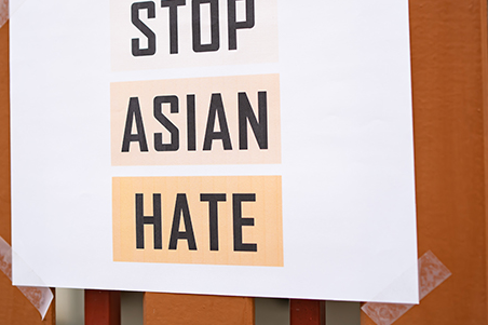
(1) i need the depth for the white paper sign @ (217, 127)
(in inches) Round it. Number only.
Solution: 17
